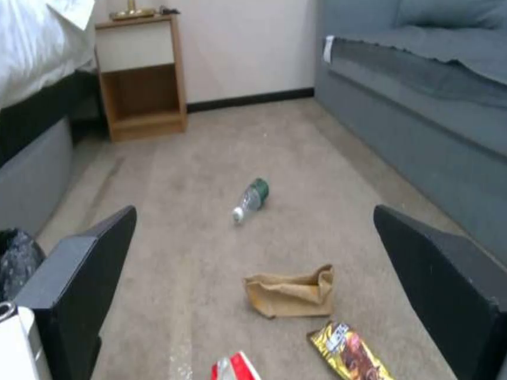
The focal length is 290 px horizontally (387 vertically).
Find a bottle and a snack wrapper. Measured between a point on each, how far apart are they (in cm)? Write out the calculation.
Bottle: pixel (254, 198), depth ≈ 87.3 cm
Snack wrapper: pixel (340, 345), depth ≈ 50.4 cm
Difference in the image plane ≈ 23.6 cm
Depth difference = 87.3 - 50.4 = 36.9 cm
Total distance = sqrt(difference in the image plane^2 + depth difference^2) = sqrt(23.6^2 + 36.9^2) = 43.8 cm
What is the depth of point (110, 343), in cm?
57.2
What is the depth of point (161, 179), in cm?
112.9
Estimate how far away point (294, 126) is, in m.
1.453
